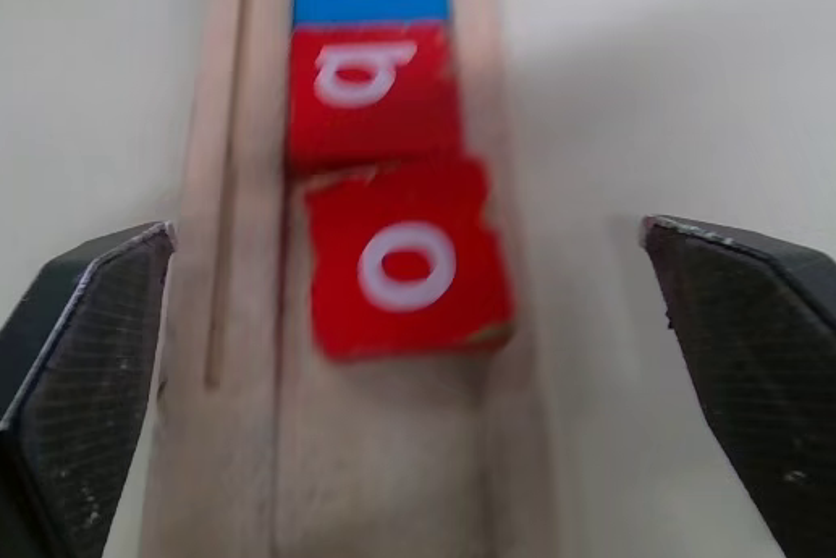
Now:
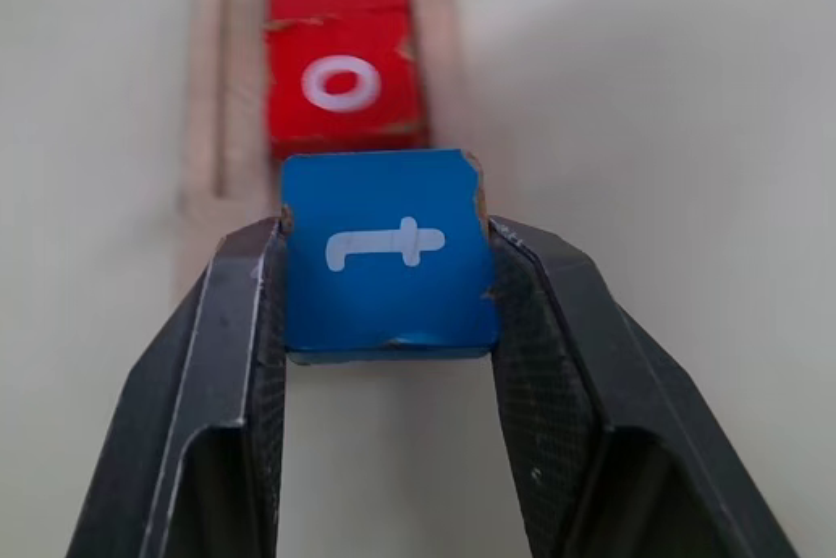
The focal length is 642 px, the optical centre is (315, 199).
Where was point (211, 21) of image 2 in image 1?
[213, 140]
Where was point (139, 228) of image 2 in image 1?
hidden
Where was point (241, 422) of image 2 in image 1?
on the gripper
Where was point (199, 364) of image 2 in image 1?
on the gripper
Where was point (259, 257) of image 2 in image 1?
on the gripper
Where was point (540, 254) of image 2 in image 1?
on the gripper
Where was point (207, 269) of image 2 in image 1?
on the gripper
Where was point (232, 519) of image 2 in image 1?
on the gripper
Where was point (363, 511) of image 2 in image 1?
out of view
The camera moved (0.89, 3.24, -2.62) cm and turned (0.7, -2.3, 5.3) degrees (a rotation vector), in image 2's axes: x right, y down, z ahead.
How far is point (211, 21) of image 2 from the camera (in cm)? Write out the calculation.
Same point in image 1: (213, 140)
Lens distortion: small
With the camera's turn undone = (213, 140) rotated by (-0.7, 2.3, -5.3) degrees = (235, 157)
Parallax in y = 157 - 21 = 136 px
Pixels from centre = 157 - 199 = -42 px
Depth = (focal length * move down - pixels from centre * move ahead) / parallax = (642 * 3.24 - (-42) * (-2.62)) / 136 = (2080.08 - 110.04) / 136 = 1970.04 / 136 = 14.5 cm
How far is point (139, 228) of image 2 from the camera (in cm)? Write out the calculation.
Same point in image 1: hidden, so can't triangulate
Depth by eye ~ 12.7 cm
